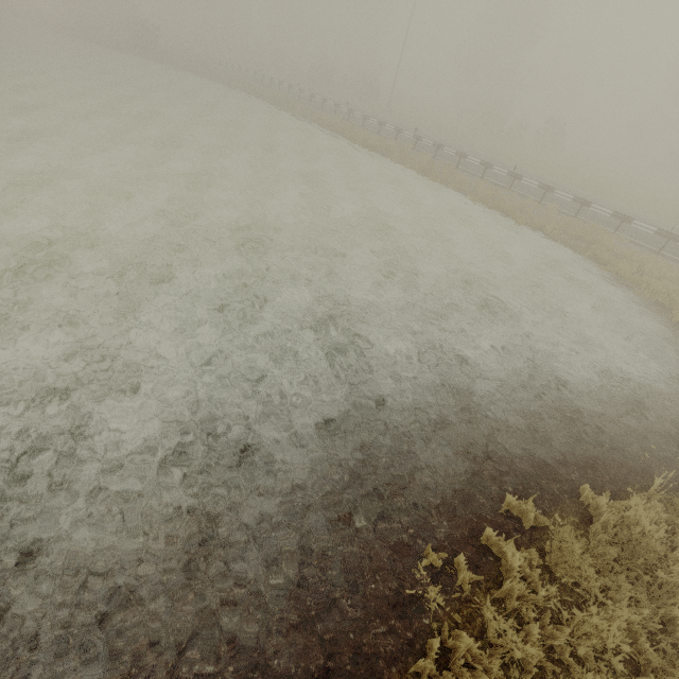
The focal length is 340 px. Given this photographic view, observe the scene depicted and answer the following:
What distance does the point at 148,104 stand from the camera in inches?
922

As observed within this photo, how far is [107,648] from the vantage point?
3.33 metres

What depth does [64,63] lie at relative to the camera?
29047 mm

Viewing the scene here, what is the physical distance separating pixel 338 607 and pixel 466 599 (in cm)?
157

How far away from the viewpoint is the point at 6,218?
9.57 m

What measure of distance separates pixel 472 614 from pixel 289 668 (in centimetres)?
217

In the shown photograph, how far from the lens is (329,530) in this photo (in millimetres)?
4477

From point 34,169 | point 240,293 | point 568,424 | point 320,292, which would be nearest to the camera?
point 568,424

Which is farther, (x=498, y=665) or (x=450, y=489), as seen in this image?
(x=450, y=489)

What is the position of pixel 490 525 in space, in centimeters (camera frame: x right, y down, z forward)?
(217, 268, 488)

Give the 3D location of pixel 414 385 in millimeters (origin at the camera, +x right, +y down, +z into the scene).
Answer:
(1512, 933, 6863)

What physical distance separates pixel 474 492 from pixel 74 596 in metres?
5.17

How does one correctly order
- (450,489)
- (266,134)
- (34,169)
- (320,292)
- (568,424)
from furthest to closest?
1. (266,134)
2. (34,169)
3. (320,292)
4. (568,424)
5. (450,489)

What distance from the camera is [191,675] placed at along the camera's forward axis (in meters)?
3.28

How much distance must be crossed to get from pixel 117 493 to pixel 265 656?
2657 mm

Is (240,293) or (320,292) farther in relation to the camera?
(320,292)

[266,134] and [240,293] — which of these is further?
[266,134]

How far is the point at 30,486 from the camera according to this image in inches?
171

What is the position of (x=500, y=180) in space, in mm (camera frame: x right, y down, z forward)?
(9905, -9774, 20922)

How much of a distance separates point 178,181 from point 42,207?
4.81m
